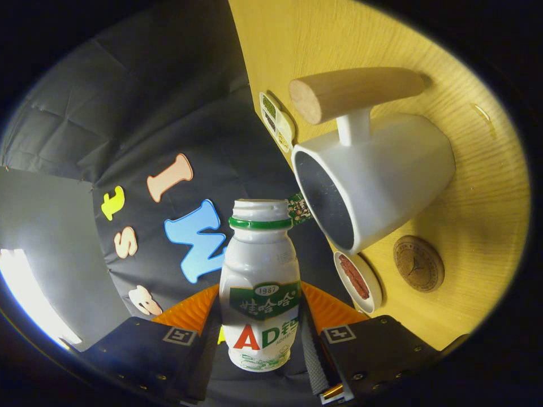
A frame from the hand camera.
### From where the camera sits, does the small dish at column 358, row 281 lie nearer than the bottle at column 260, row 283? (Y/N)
N

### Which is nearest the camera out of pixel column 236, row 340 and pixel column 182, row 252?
pixel column 236, row 340

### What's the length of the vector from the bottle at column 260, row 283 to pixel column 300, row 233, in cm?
67 centimeters

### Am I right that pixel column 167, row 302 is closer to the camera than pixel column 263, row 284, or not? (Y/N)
N

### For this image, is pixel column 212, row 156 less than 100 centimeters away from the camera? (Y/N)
Y

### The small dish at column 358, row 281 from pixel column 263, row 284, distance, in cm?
39 centimeters

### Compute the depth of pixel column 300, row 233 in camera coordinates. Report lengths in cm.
75 centimeters

